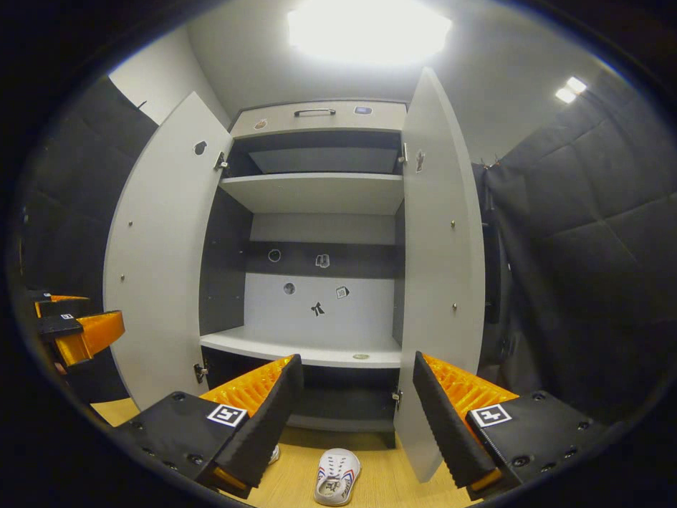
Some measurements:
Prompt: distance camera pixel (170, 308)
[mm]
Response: 363

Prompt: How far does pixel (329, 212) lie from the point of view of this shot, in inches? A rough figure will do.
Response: 30

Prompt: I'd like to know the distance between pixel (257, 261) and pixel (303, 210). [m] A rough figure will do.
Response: 0.25

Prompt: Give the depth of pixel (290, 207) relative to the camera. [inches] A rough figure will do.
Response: 29

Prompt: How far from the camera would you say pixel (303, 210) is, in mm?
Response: 754

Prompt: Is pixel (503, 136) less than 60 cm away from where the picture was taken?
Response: No.

